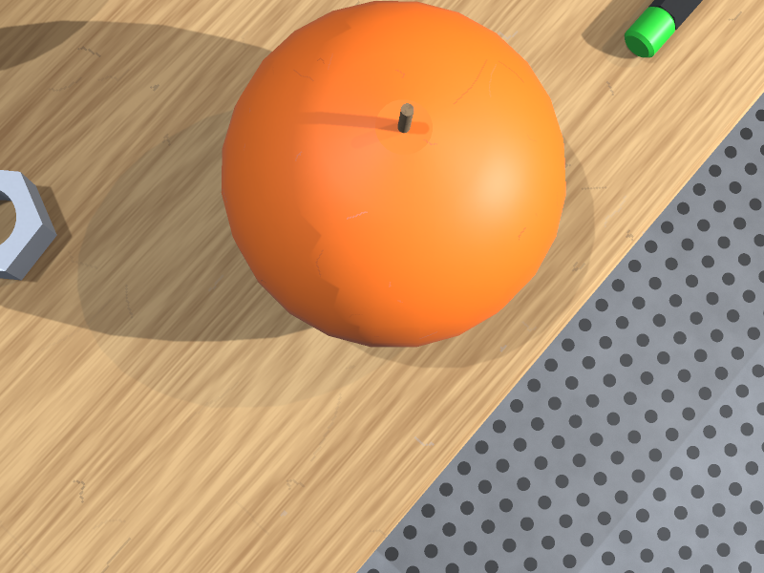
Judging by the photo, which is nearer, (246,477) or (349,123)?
(349,123)

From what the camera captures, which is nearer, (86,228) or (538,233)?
(538,233)

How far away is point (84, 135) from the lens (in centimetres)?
27.1

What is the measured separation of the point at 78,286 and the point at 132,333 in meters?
0.019

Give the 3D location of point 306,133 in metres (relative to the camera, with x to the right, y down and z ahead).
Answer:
(-0.015, -0.031, 0.201)

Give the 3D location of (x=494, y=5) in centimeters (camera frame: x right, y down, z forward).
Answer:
(3.1, -7.9, 28.2)

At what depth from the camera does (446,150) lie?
0.653 ft

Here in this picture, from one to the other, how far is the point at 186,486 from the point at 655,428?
800 mm

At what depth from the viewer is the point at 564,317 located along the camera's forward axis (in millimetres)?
269

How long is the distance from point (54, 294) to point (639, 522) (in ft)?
2.668

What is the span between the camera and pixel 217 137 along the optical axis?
0.893 ft

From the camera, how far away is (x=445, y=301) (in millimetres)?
210

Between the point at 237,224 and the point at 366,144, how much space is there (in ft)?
0.123

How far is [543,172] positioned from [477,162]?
1.8 cm

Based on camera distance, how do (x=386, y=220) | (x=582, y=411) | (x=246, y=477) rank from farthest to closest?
1. (x=582, y=411)
2. (x=246, y=477)
3. (x=386, y=220)

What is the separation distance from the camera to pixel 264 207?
208 mm

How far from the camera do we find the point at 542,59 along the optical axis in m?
0.280

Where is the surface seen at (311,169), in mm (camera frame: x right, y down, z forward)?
(-14, -23, 200)

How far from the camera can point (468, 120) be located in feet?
0.660

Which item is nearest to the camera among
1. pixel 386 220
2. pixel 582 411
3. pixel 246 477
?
pixel 386 220

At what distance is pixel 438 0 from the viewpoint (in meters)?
0.282

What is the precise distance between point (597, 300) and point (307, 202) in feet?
2.740

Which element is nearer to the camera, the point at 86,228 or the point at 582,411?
the point at 86,228
